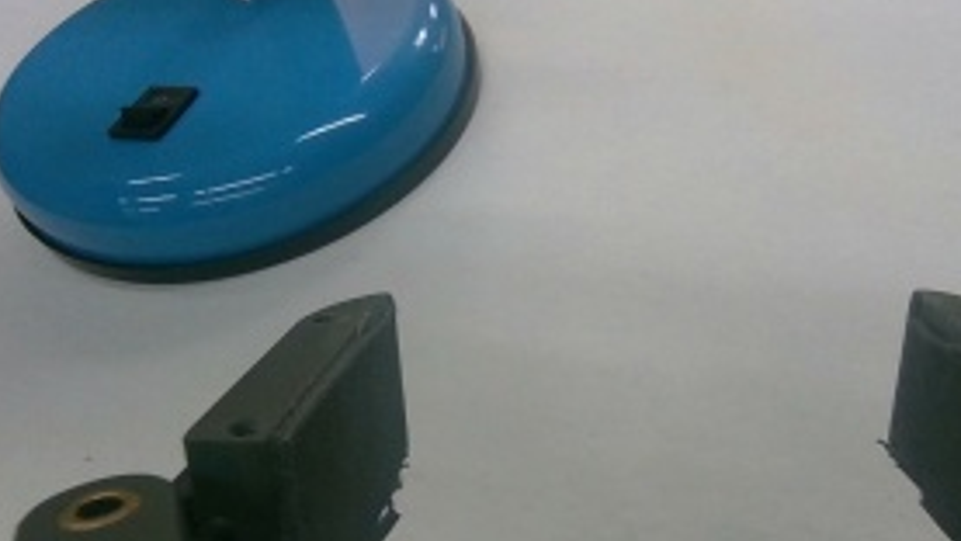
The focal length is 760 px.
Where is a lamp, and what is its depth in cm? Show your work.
Pixel: (234, 98)
Endpoints: (20, 214), (448, 0)
Span in pixels = √((448 − 20)² + (214 − 0)²) = 479 px
Actual span ≈ 12.9 cm
Depth = focal length × actual span / span in pixels = 760 × 12.9 / 479 = 20.5 cm
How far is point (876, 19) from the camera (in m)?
0.234
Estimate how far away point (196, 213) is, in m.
0.185
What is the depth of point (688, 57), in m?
0.232
